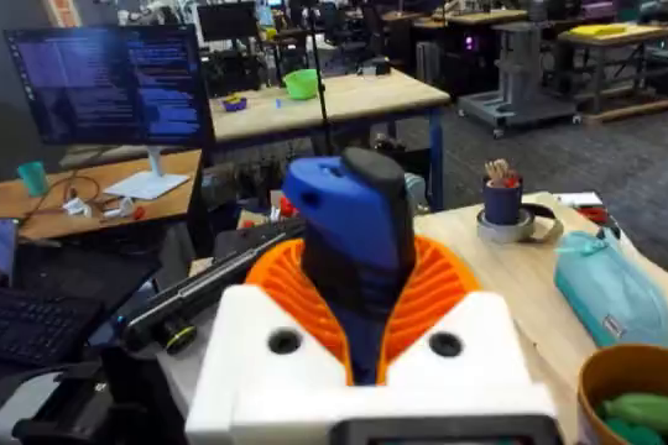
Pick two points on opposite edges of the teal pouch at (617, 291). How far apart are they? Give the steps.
Physical size ≈ 9.9 cm
Endpoints: (580, 318), (644, 273)
Apparent size = sqrt((644 - 580)^2 + (318 - 273)^2) = 78 px
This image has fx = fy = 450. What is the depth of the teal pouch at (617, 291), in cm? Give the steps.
Depth = focal length * physical size / apparent size = 450 * 9.9 / 78 = 57.1 cm
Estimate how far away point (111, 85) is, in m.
1.186
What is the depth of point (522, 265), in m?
0.764
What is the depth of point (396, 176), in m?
0.163
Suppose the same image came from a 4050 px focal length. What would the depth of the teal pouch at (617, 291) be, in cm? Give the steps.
Depth = focal length * physical size / apparent size = 4050 * 9.9 / 78 = 514.0 cm
